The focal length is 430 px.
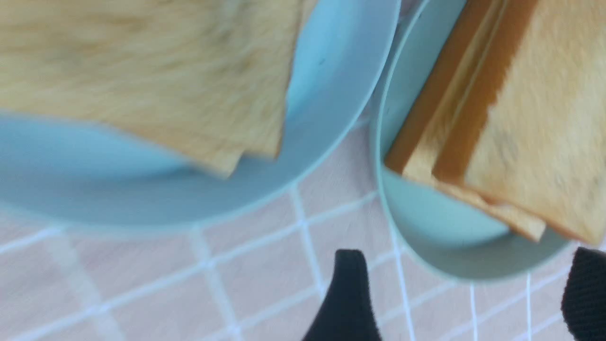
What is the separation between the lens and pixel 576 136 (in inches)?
7.44

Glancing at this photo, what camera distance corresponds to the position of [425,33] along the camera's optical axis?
0.613 ft

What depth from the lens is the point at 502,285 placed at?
27.6 centimetres

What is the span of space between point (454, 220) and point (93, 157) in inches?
7.17

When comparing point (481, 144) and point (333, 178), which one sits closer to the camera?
point (481, 144)

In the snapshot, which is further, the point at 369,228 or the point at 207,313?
the point at 369,228

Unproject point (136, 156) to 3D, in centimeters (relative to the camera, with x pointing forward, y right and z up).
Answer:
(15.6, -6.2, 0.7)

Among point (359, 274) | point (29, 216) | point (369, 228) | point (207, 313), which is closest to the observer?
point (359, 274)

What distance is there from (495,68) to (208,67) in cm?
11.0

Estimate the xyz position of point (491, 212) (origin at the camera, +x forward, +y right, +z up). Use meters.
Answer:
(0.221, 0.095, -0.019)

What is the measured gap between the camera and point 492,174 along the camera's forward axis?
16.9 cm

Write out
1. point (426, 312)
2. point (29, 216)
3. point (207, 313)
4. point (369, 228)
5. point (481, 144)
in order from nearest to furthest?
1. point (29, 216)
2. point (481, 144)
3. point (207, 313)
4. point (369, 228)
5. point (426, 312)

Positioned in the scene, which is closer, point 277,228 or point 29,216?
point 29,216

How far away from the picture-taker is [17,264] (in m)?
0.155

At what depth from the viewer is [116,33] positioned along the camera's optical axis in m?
0.110

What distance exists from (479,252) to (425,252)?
0.045 metres

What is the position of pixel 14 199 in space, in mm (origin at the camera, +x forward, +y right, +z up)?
(133, -90, -7)

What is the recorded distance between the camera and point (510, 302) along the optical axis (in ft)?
0.936

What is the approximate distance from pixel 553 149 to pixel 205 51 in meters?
0.150

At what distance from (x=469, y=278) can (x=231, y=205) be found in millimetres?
150

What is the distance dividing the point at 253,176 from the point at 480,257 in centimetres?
15.6

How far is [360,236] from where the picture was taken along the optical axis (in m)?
0.216

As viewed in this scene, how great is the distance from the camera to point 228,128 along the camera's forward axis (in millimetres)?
130
